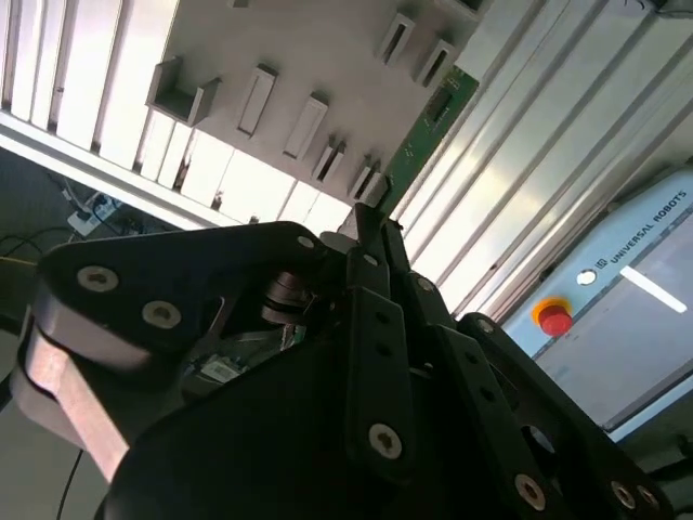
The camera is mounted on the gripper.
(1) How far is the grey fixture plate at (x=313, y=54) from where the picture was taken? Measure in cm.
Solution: ~33.7 cm
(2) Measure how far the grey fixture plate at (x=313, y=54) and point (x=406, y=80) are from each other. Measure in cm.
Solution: ~7.7 cm
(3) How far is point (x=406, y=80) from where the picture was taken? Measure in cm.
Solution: ~34.4 cm
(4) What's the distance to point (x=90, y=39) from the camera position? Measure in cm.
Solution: ~34.5 cm
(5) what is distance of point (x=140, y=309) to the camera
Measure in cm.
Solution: ~7.3 cm
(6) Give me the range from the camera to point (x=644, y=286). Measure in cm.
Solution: ~40.9 cm
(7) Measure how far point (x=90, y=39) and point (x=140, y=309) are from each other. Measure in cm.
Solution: ~37.2 cm
